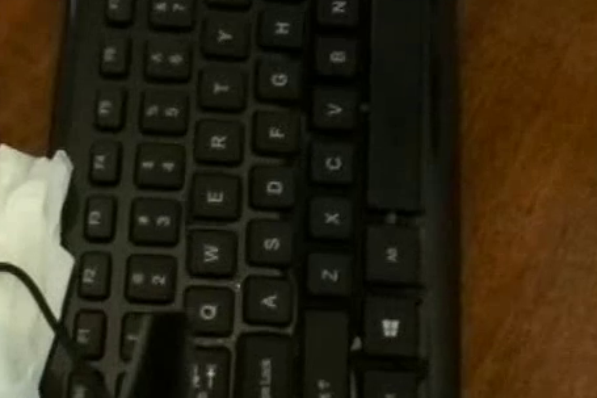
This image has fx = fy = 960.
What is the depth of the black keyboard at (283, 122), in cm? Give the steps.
Physical size ~ 13.4 cm
Edges: (57, 122), (455, 122)
Apparent size = 455 - 57 = 398 px
Distance from the camera = focal length * physical size / apparent size = 960 * 13.4 / 398 = 32.3 cm
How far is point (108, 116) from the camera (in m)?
0.317
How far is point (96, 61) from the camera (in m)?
0.326
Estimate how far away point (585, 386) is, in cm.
32.0
